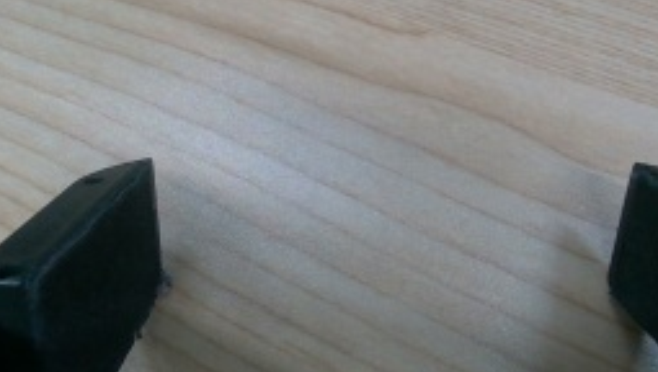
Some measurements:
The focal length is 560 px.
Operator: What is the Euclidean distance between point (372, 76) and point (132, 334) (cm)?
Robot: 7.0 centimetres.
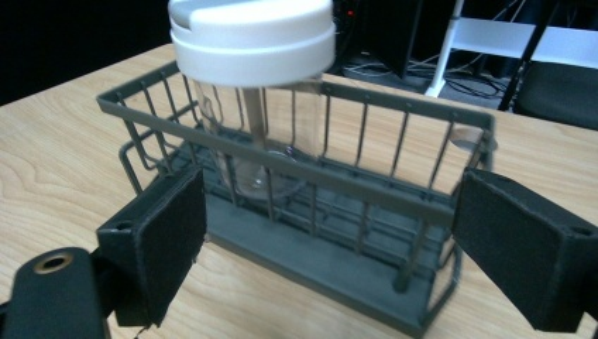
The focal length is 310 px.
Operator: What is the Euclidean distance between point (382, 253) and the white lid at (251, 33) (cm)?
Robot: 14.9 centimetres.
